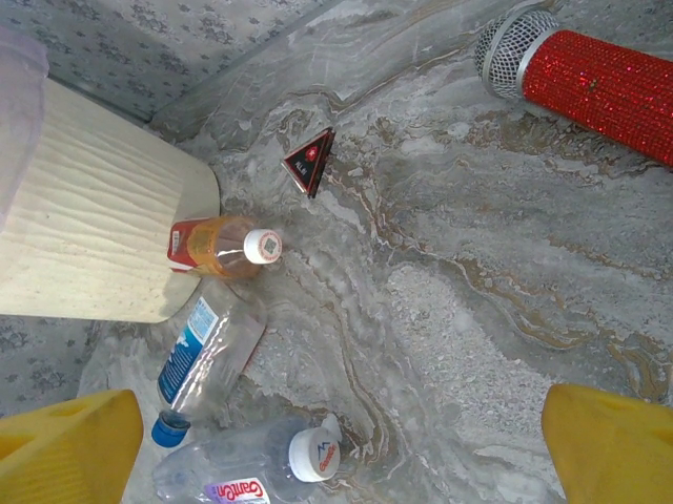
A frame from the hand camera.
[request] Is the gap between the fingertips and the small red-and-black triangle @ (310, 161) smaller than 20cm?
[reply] No.
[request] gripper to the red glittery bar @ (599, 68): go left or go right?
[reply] Right.
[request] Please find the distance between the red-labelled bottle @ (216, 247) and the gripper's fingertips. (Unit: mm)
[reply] 293mm.
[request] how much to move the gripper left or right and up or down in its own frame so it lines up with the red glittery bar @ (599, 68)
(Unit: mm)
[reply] 127mm to the right, 69mm up.
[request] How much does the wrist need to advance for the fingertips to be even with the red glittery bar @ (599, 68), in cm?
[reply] 14.7cm.
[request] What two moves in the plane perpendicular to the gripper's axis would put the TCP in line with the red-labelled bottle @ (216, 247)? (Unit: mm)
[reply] 108mm to the left, 79mm down.
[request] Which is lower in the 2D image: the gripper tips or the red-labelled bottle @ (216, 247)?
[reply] The gripper tips.
